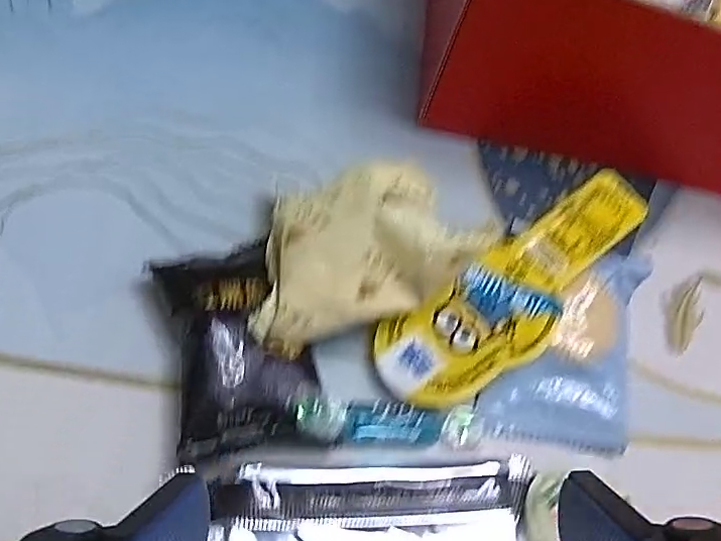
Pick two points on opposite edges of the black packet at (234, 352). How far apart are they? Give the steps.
Physical size: about 6.5 cm
Edge pixels: (215, 258), (253, 446)
Size in pixels = sqrt((253 - 215)^2 + (446 - 258)^2) = 192 px
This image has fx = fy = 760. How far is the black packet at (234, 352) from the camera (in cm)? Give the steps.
Depth = focal length * physical size / size in pixels = 760 * 6.5 / 192 = 25.7 cm
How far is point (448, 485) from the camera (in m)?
0.243
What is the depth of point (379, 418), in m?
0.260
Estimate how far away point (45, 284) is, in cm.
26.5
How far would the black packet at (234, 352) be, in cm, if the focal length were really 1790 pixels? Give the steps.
Depth = focal length * physical size / size in pixels = 1790 * 6.5 / 192 = 60.6 cm
